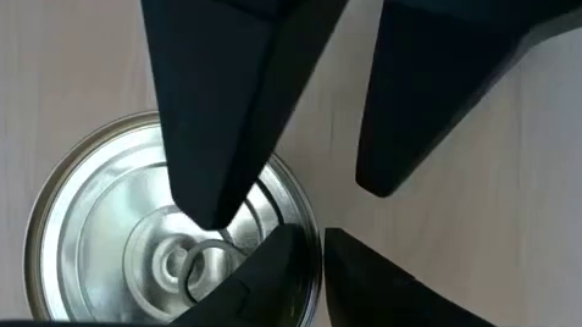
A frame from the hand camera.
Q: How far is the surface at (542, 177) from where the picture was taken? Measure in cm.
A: 12.8 centimetres
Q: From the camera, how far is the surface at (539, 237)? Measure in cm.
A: 12.7 centimetres
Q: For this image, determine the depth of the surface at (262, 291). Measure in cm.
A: 6.9 centimetres
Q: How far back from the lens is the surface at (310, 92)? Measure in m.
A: 0.131 metres
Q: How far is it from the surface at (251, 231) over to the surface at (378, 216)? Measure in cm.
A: 4.1 centimetres
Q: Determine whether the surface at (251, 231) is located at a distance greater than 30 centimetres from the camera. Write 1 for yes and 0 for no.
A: 0
